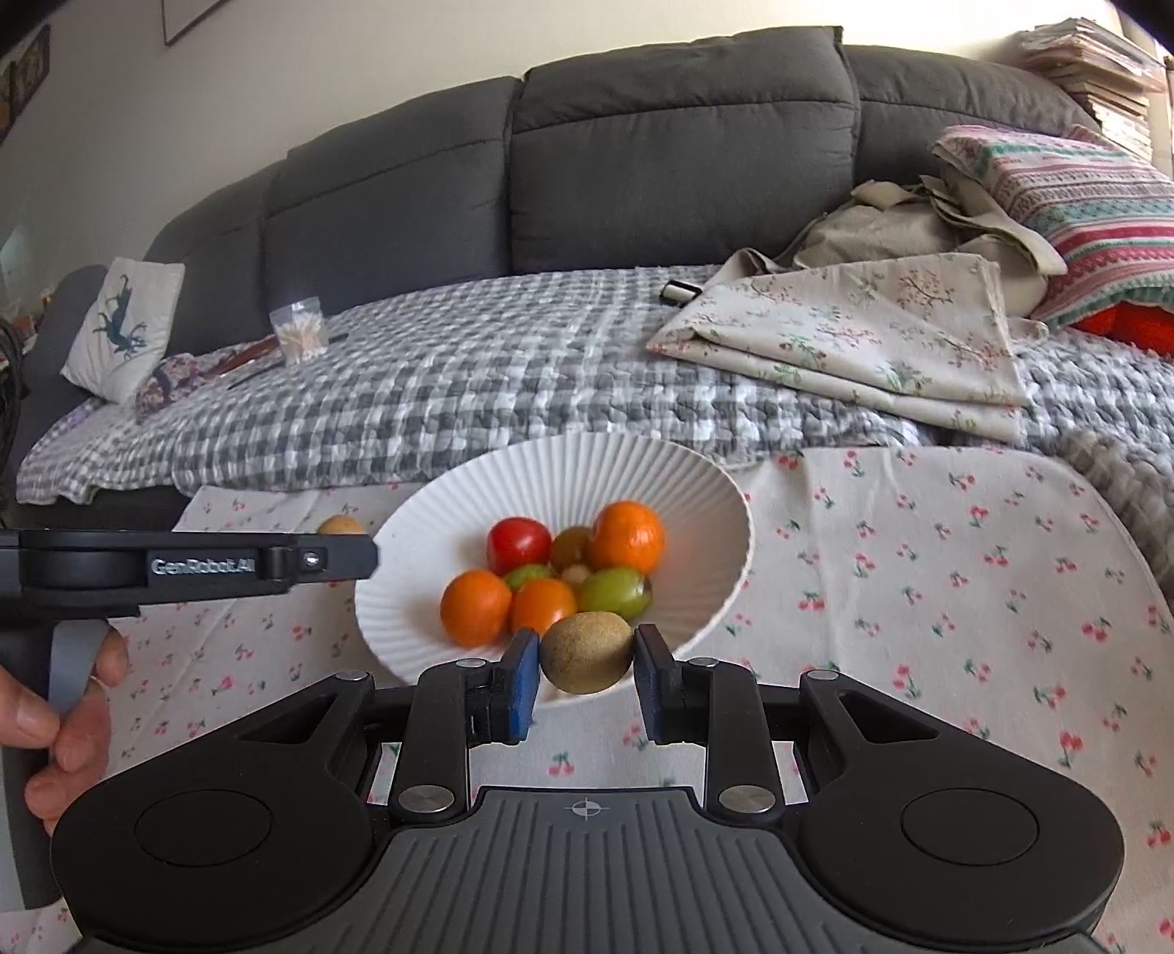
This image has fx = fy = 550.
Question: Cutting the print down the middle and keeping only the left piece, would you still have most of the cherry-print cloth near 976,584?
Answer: no

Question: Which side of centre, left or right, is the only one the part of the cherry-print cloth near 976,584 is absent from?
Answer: left

